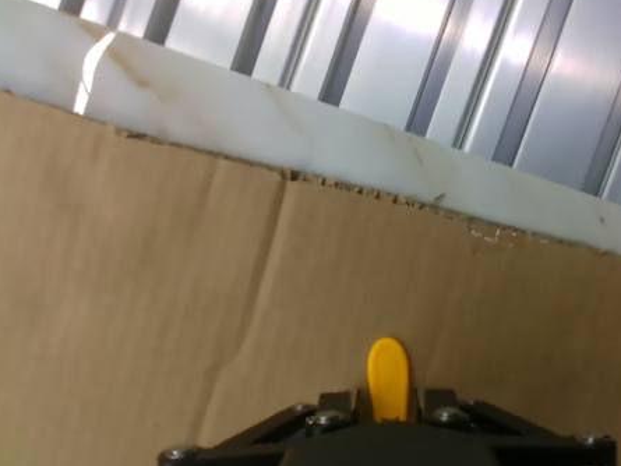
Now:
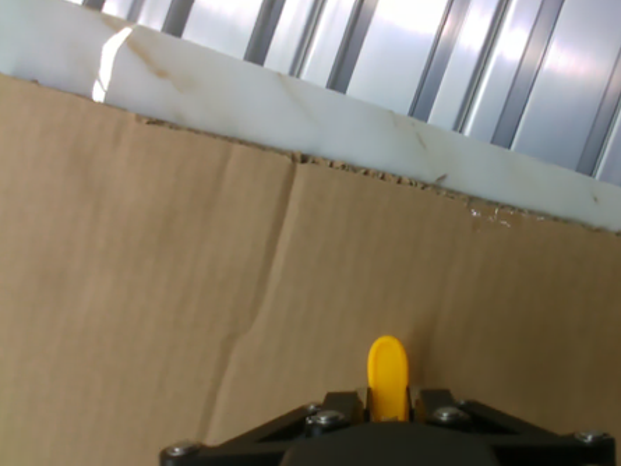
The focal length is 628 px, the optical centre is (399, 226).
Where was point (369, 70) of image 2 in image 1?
[363, 81]
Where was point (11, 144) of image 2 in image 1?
out of view
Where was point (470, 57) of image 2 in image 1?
[473, 64]
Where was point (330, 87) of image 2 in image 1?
[323, 96]
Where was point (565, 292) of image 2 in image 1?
[570, 318]
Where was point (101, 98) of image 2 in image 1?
[81, 110]
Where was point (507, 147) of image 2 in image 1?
[509, 164]
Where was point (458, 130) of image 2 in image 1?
[459, 143]
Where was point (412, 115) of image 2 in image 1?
[410, 126]
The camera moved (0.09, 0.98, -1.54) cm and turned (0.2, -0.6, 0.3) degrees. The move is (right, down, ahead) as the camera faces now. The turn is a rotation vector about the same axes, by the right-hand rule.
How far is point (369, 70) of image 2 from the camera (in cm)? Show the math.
In image 1: (363, 81)
Lens distortion: small
Without the rotation = (363, 81) rotated by (-0.2, 0.6, -0.3) degrees = (369, 84)
Parallax in y = 84 - 70 = 14 px
Pixels from centre = 84 - 226 = -142 px
Depth = (focal length · move down - pixels from centre · move ahead) / parallax = (628 · 0.98 - (-142) · (-1.54)) / 14 = (615.44 - 218.68) / 14 = 396.76 / 14 = 28.3 cm
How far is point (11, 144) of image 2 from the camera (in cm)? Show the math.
In image 1: out of view, so can't triangulate
Depth by eye ≈ 28.2 cm
